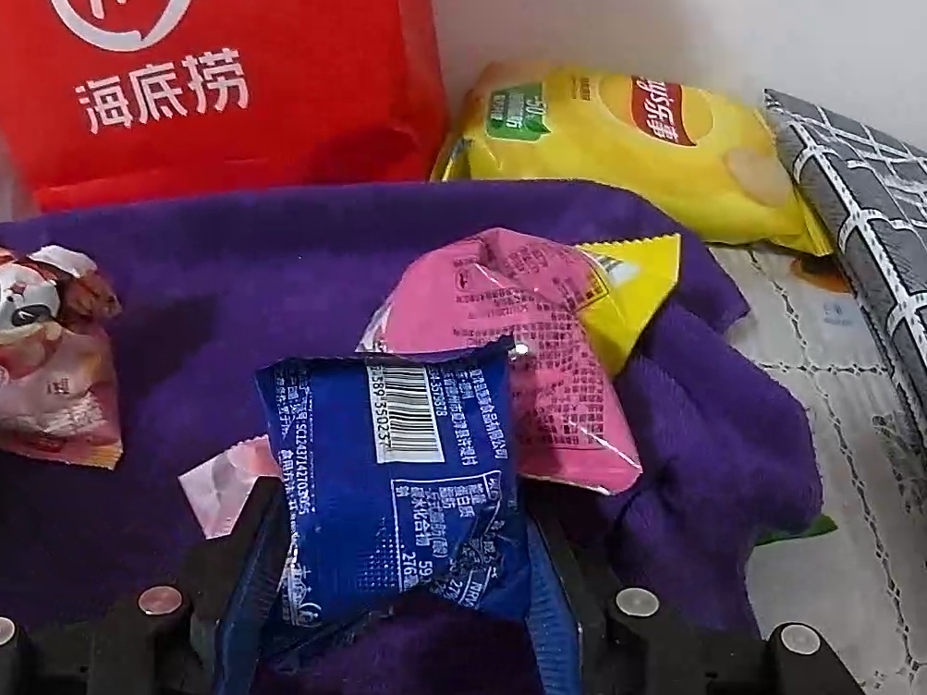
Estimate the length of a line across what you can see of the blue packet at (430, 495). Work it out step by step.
True size ≈ 4.0 cm
Edges: (289, 505), (515, 490)
Size in pixels = √((515 - 289)² + (505 - 490)²) = 226 px
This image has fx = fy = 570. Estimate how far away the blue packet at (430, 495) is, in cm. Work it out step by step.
Distance = focal length × true size / size in pixels = 570 × 4.0 / 226 = 10.1 cm
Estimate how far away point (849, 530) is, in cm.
12.9
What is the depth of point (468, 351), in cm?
11.3
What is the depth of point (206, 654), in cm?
6.7
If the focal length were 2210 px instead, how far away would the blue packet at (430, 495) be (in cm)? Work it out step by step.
Distance = focal length × true size / size in pixels = 2210 × 4.0 / 226 = 39.1 cm
